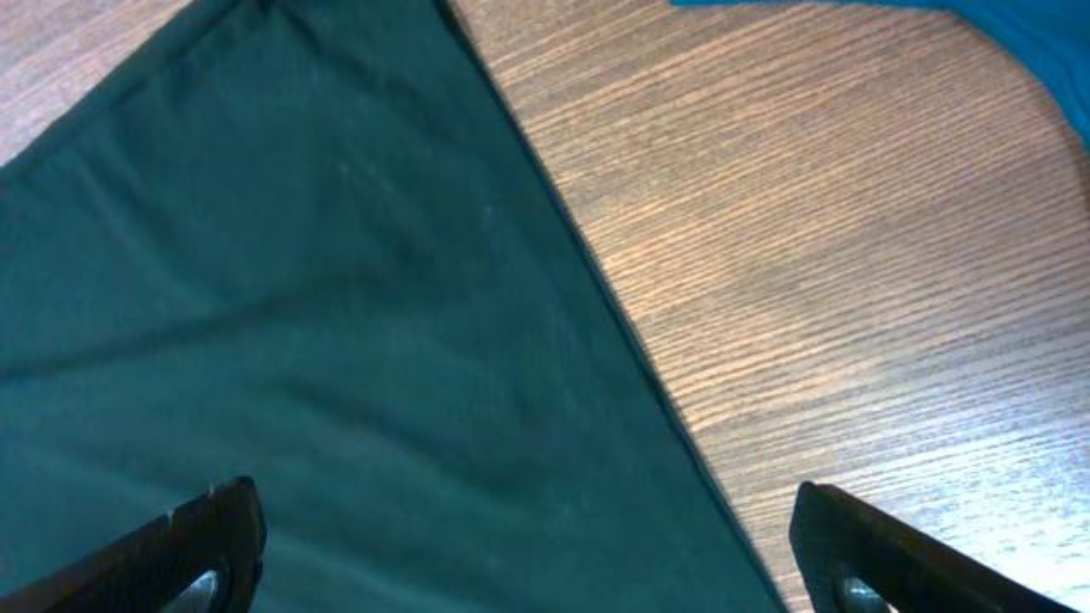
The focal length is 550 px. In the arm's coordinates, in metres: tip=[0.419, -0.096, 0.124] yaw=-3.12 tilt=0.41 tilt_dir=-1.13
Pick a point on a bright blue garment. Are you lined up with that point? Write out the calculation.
Bright blue garment: pixel (1058, 62)
Going straight down, the gripper lands at: (598, 371)
Offset right in the image ≈ 0.151 m
Offset up in the image ≈ 0.110 m
Image right, in the arm's axes = (cos(yaw), sin(yaw)) = (cos(-3.12), sin(-3.12)) = (-1.000, -0.022)
Image up, in the arm's axes = (-sin(yaw), cos(yaw)) = (0.022, -1.000)
Move = offset right × image right + offset up × image up = 0.151 × (-1.000, -0.022) + 0.110 × (0.022, -1.000) = (-0.149, -0.113) m
Goal = tip + move = (0.419, -0.096) + (-0.149, -0.113) = (0.270, -0.209) m
Length of the move = √((-0.149)² + (-0.113)²) = 0.187 m
Lined up (within 0.02 m)? 0.187 ≥ 0.02, so no
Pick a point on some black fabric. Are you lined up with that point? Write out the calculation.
Black fabric: pixel (312, 315)
Going straight down, the gripper lands at: (598, 371)
Offset right in the image ≈ -0.131 m
Offset up in the image ≈ 0.020 m
Image right, in the arm's axes = (cos(yaw), sin(yaw)) = (cos(-3.12), sin(-3.12)) = (-1.000, -0.022)
Image up, in the arm's axes = (-sin(yaw), cos(yaw)) = (0.022, -1.000)
Move = offset right × image right + offset up × image up = -0.131 × (-1.000, -0.022) + 0.020 × (0.022, -1.000) = (0.131, -0.017) m
Goal = tip + move = (0.419, -0.096) + (0.131, -0.017) = (0.550, -0.113) m
Length of the move = √(0.131² + (-0.017)²) = 0.132 m
Lined up (within 0.02 m)? 0.132 ≥ 0.02, so no
